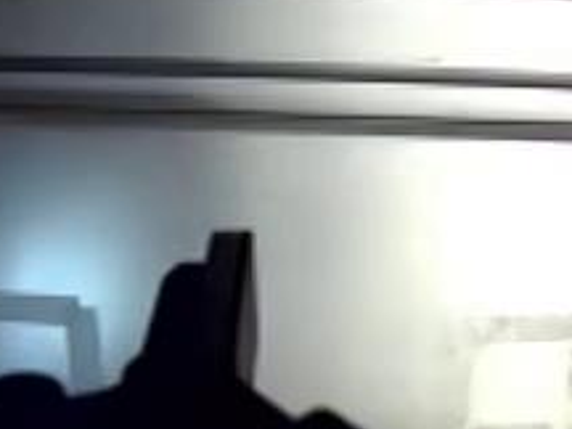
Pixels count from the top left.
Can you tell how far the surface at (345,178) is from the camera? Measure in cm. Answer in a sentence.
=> From the lens, the surface at (345,178) is about 53.7 cm away.
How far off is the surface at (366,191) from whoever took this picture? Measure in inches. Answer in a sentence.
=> From where the picture was taken, the surface at (366,191) is about 21.3 in away.
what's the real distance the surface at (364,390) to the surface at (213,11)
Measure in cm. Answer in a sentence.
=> Taking depth into account, the surface at (364,390) and the surface at (213,11) are 24.2 cm apart.
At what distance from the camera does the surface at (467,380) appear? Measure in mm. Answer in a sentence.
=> The surface at (467,380) has a depth from the camera of 590 mm.
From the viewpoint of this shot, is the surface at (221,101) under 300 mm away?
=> nope
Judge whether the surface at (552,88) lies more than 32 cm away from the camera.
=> yep
